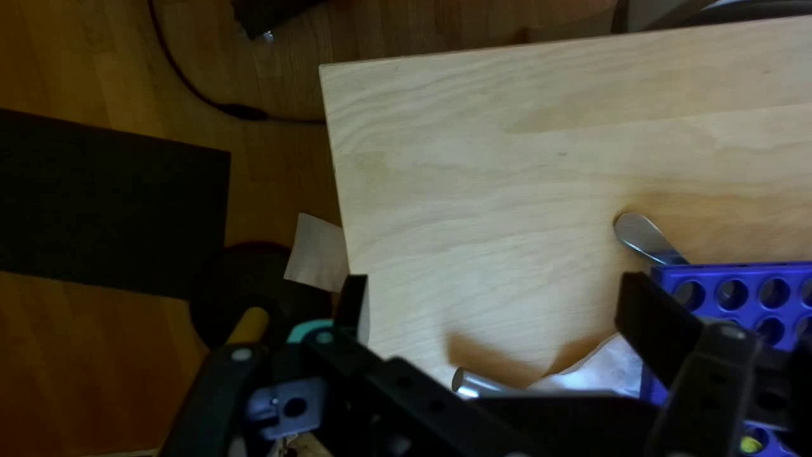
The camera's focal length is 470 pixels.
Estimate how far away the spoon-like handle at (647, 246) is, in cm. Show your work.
Actual size ≈ 2.5 cm
Opposite edges: (642, 256), (659, 229)
Size in the image = √((659 - 642)² + (256 - 229)²) = 32 px
Distance = focal length × actual size / size in the image = 470 × 2.5 / 32 = 36.7 cm
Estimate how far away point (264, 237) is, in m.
1.13
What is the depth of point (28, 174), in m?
1.06
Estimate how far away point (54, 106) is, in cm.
101.4
